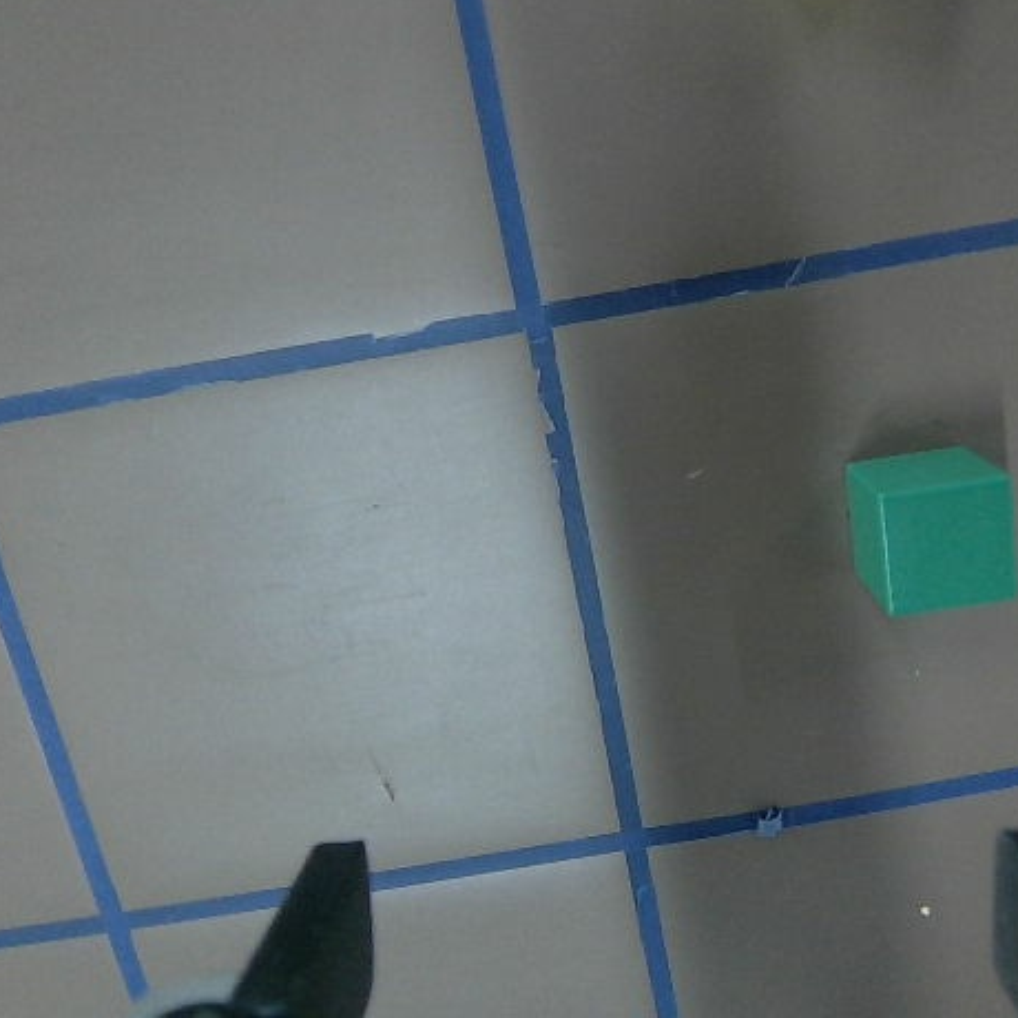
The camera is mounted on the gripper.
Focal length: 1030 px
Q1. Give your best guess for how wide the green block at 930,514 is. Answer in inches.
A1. about 2.4 in

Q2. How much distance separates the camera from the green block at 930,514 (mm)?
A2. about 367 mm

